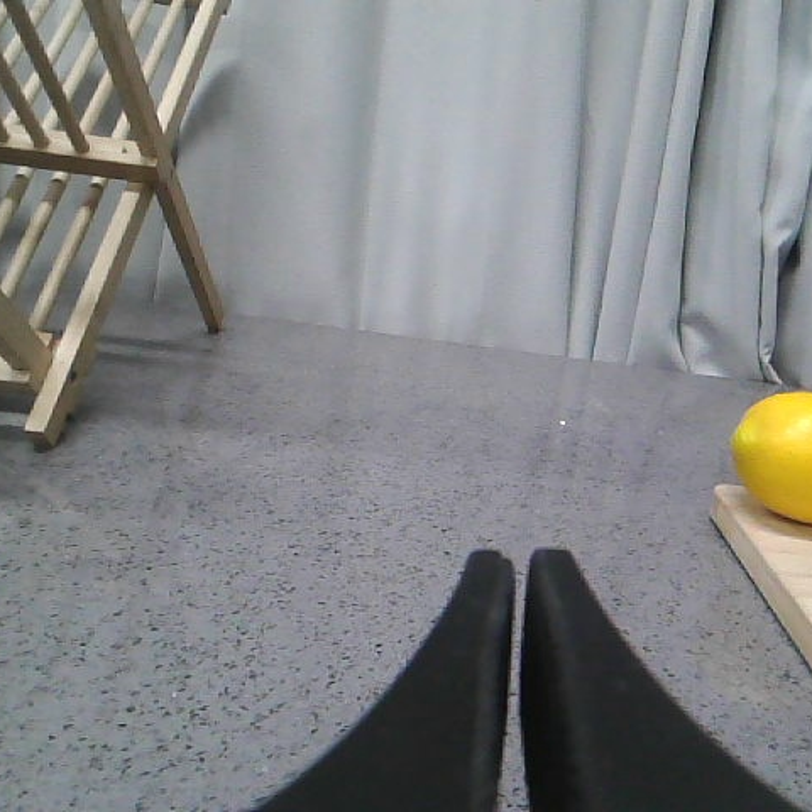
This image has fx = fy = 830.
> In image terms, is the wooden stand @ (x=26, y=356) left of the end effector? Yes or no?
yes
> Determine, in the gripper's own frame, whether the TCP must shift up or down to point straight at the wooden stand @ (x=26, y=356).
down
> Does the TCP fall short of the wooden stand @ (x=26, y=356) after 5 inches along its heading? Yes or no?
yes
